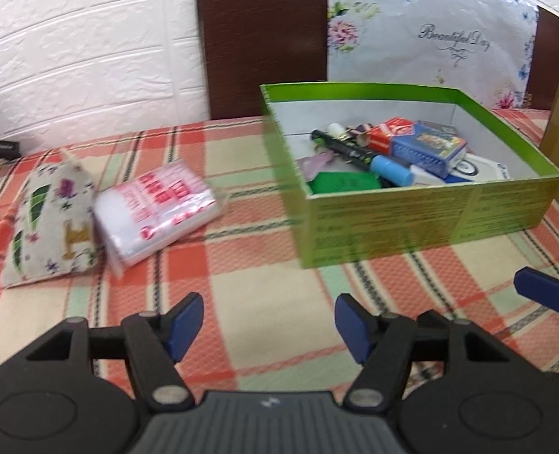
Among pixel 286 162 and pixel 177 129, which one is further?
pixel 177 129

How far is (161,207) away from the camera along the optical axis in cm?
25.1

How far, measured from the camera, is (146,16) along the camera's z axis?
34.4 centimetres

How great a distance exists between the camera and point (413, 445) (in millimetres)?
45

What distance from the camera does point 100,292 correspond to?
0.224m

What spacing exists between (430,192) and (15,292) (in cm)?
34.0

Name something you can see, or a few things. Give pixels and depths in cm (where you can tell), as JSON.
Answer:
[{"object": "patterned cloth pouch", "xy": [50, 225], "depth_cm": 21.6}, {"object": "floral sheet", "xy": [431, 38], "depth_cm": 42.5}, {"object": "clear pink-printed packet", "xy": [156, 212]}, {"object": "green open box", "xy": [423, 220], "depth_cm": 23.4}]

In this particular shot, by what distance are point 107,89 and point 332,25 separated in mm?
325

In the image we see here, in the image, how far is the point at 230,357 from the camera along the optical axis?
19.7 cm

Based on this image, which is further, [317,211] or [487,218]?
[487,218]

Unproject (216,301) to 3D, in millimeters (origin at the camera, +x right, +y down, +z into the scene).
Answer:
(-44, 53, 228)

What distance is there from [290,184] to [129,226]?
12.9 centimetres

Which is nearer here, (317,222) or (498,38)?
(317,222)

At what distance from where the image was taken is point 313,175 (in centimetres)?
30.0

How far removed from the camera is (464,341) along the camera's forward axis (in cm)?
8.2

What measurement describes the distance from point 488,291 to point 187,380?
0.234m

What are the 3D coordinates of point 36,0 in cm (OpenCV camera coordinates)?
(-32.1, -30.2, 27.1)

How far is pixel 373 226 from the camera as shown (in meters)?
0.227
